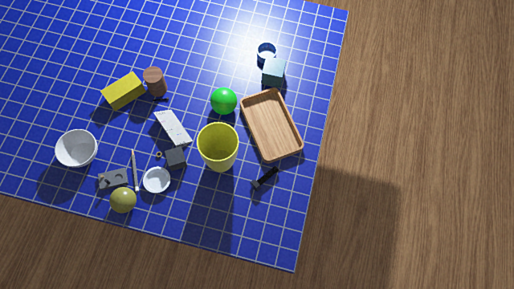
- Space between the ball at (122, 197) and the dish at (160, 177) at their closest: 26 mm
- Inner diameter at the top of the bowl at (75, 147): 86 mm
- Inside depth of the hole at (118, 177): 3 mm
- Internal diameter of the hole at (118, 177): 19 mm
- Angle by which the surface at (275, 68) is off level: 0°
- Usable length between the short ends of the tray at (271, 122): 168 mm
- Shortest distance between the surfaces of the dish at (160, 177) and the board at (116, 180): 37 mm
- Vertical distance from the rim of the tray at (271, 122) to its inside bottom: 18 mm
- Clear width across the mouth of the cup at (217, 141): 83 mm
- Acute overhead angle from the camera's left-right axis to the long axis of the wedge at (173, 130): 54°
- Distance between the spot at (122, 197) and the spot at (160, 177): 103 mm
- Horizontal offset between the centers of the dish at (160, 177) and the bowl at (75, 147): 192 mm
